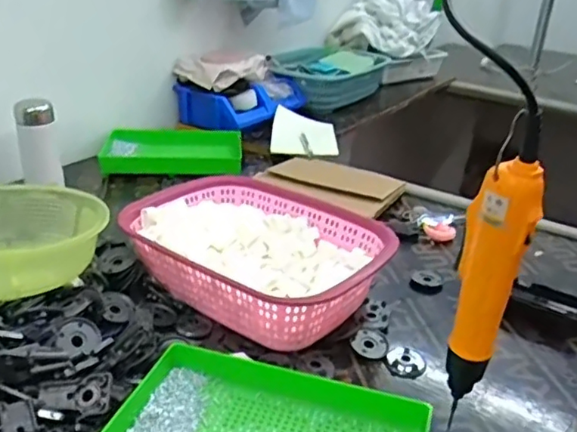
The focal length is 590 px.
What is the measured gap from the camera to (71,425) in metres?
0.461

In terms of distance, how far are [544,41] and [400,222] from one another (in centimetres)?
172.2

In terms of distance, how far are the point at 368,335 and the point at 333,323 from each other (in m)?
0.043

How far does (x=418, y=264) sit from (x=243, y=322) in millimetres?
294

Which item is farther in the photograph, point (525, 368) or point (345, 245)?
point (345, 245)

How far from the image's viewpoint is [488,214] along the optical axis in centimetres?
39.4

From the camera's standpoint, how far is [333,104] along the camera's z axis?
139.0 centimetres

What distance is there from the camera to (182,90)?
1.209 meters

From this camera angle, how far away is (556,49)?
216.8cm

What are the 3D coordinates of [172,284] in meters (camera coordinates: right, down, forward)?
(-0.130, 0.077, 0.663)

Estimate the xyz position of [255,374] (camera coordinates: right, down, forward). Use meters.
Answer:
(-0.030, 0.145, 0.542)

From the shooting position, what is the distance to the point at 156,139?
1.136 metres

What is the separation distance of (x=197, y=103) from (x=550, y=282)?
748mm

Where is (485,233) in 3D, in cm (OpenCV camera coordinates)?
(13.2, 1.2, 39.3)

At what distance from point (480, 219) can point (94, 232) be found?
1.362 feet

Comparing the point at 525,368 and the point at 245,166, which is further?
the point at 245,166

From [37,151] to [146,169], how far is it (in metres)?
0.177

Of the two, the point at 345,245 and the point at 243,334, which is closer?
the point at 243,334

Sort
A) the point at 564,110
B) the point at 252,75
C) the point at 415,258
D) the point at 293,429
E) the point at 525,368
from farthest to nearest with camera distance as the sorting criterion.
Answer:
the point at 564,110
the point at 252,75
the point at 415,258
the point at 525,368
the point at 293,429

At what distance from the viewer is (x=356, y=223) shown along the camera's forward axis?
722 mm

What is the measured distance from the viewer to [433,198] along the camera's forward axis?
39.08 inches

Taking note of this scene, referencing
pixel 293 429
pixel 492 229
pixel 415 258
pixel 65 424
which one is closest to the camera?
pixel 492 229

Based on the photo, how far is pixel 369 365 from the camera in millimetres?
605
